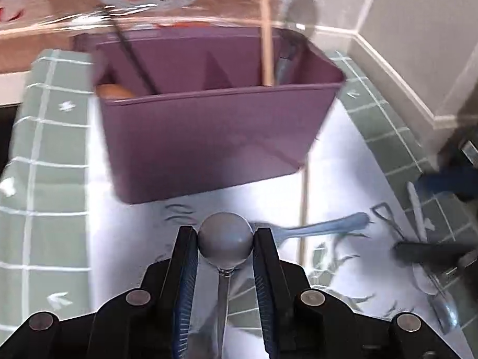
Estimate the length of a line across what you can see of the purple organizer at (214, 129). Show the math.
Actual size ≈ 13.5 cm
Edges: (210, 26), (238, 184)
Apparent size = √((238 − 210)² + (184 − 26)²) = 160 px
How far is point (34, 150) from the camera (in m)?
0.25
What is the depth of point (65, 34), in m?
0.33
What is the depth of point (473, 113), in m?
0.34
